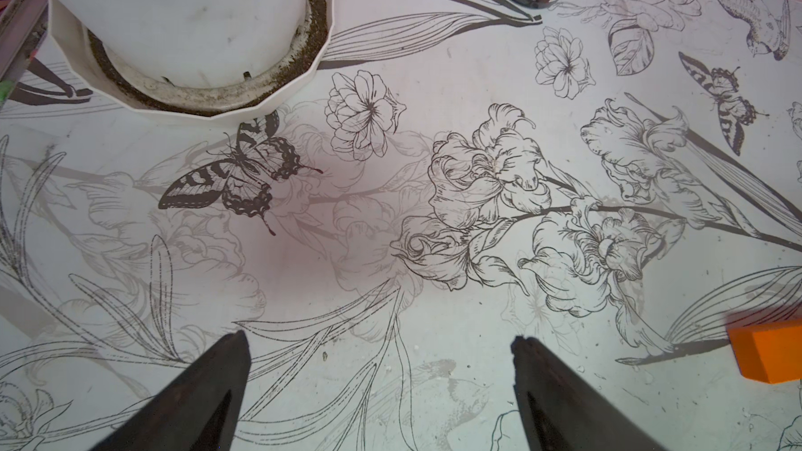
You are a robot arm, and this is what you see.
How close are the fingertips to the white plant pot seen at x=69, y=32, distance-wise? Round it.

10 inches.

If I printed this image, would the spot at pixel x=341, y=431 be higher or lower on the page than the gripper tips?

Lower.

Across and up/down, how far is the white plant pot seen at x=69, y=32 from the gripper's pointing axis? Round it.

Left: 7 inches, up: 3 inches.

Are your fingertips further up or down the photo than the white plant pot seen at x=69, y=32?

Down.

